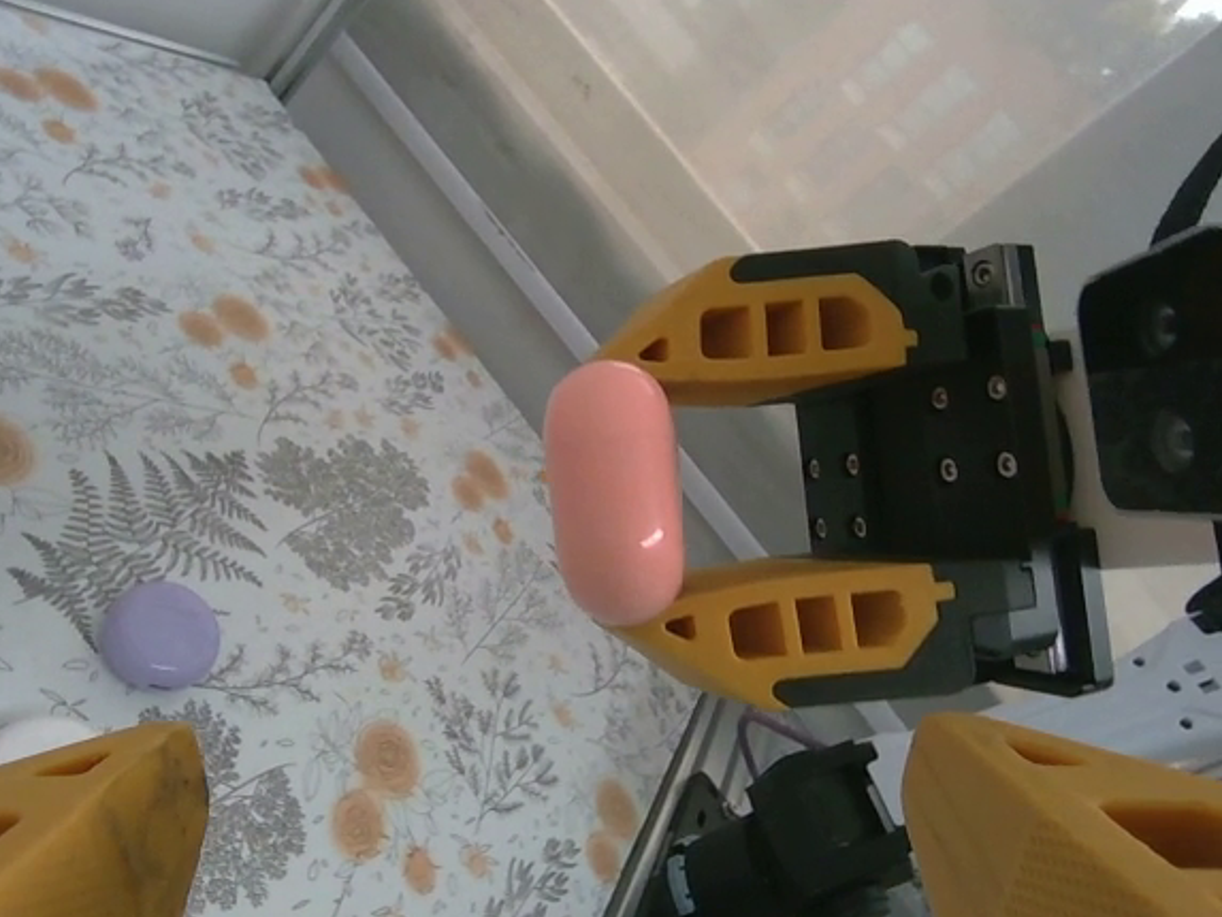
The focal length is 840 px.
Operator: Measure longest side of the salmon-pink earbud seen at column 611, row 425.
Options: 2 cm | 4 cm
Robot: 4 cm
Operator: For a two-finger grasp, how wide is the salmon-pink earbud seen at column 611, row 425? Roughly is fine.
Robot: 2 cm.
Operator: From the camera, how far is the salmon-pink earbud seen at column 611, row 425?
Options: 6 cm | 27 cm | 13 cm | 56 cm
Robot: 13 cm
